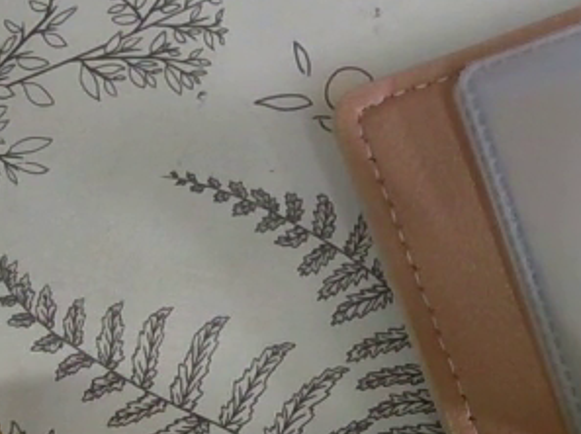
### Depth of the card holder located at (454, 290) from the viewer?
103 millimeters or so.

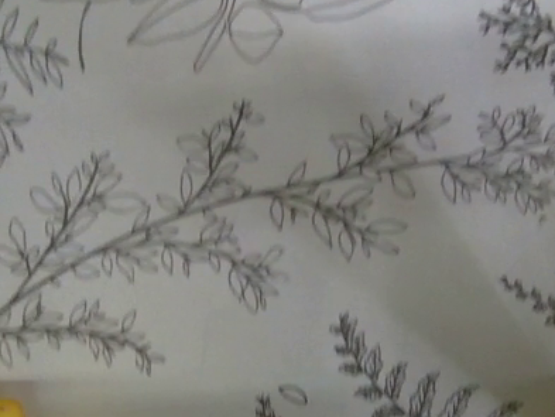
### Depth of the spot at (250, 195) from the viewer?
95 millimeters or so.

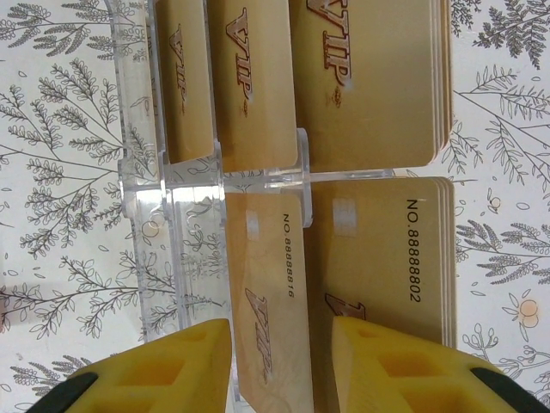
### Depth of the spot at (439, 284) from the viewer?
75 millimeters or so.

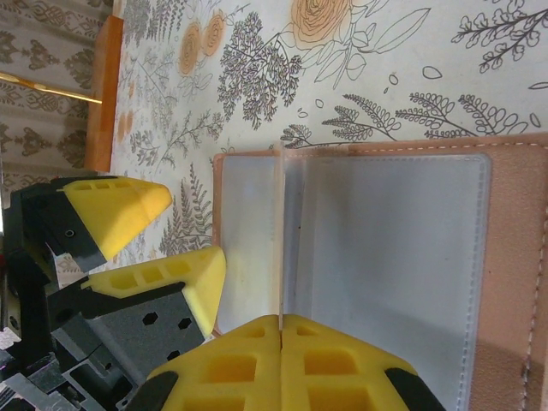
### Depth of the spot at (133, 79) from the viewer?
392 millimeters or so.

